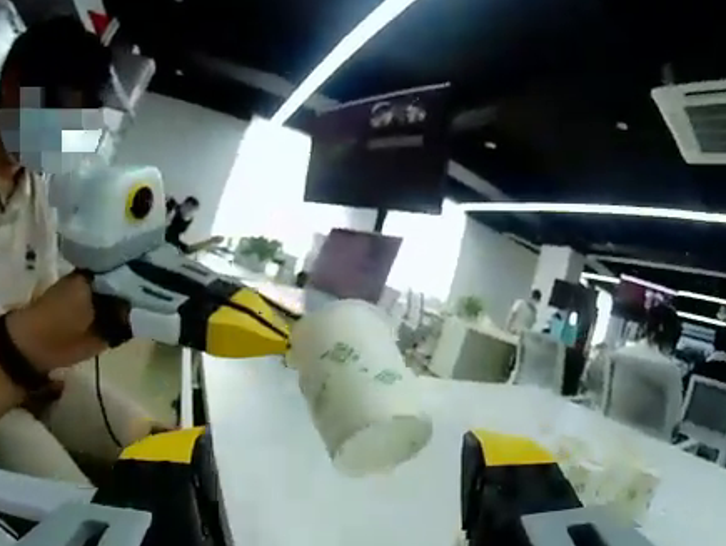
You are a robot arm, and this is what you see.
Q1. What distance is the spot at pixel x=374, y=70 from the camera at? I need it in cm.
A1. 302.5 cm

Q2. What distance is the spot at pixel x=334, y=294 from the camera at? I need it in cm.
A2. 111.0 cm

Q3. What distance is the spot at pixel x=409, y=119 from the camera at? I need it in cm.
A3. 92.2 cm

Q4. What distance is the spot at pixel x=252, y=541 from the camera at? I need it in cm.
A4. 21.6 cm

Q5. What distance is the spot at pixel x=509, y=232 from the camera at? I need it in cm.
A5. 590.5 cm

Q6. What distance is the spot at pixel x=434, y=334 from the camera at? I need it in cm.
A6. 477.6 cm

